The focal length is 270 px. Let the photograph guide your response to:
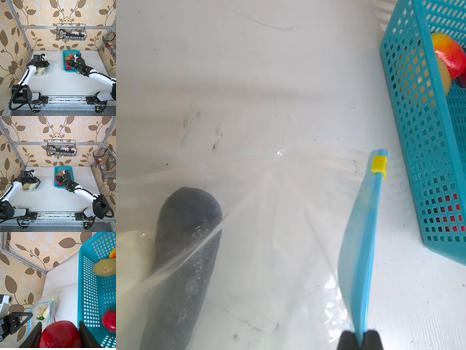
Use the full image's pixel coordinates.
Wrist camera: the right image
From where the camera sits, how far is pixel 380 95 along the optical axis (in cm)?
34.6

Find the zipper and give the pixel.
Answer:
(361, 246)

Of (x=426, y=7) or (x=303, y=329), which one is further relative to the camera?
(x=426, y=7)

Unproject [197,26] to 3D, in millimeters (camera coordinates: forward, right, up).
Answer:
(298, -83, 133)

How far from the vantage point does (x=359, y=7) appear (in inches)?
14.56

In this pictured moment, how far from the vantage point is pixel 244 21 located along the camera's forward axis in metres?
0.31

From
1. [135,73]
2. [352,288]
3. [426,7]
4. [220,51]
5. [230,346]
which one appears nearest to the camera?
[352,288]

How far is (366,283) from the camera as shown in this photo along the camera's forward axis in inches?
3.61

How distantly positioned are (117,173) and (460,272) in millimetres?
397

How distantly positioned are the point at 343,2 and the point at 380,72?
0.319ft

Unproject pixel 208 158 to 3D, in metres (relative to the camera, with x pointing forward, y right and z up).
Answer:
(0.270, -0.070, 0.012)

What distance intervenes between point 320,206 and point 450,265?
0.21 m

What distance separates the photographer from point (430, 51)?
0.24 meters

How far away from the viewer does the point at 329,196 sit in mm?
294

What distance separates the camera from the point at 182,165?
0.864 feet

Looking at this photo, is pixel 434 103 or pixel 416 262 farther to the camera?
pixel 416 262

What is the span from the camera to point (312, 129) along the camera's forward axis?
30.6cm

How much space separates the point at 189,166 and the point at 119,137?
2.01 inches
